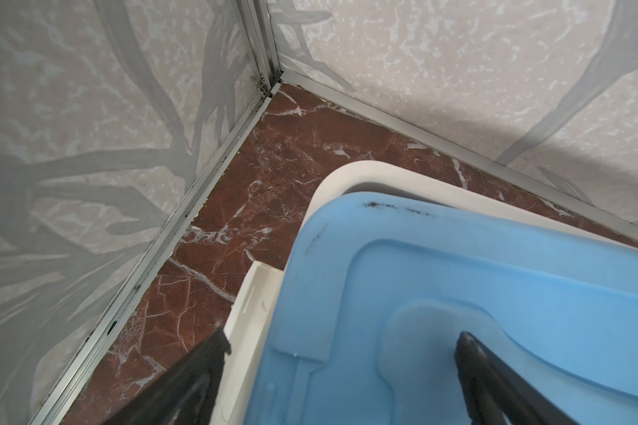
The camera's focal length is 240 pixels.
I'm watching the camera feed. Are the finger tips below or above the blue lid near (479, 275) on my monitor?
The finger tips appear below the blue lid near (479, 275) in the picture.

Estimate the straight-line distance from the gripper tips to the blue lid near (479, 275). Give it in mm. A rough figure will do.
Estimated at 70 mm.

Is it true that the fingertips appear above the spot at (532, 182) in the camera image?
No.

